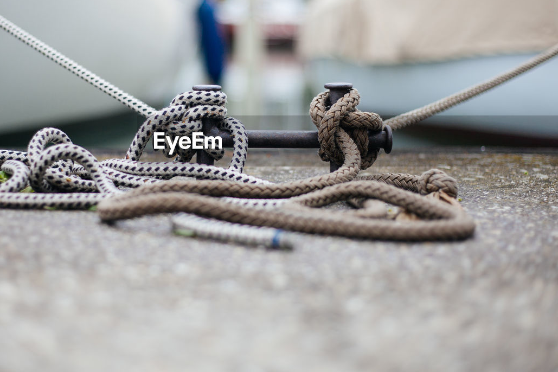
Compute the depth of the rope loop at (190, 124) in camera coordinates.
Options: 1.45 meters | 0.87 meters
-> 0.87 meters
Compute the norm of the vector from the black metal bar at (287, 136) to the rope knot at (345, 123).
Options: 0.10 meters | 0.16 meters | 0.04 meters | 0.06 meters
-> 0.06 meters
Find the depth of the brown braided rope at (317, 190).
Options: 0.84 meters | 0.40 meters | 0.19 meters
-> 0.84 meters
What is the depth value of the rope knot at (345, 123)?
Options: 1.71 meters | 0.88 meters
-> 0.88 meters
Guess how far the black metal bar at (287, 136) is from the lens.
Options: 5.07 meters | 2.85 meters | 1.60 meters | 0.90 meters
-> 0.90 meters
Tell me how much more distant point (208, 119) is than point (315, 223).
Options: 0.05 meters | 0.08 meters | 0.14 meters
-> 0.14 meters
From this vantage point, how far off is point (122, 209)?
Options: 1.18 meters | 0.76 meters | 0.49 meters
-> 0.76 meters
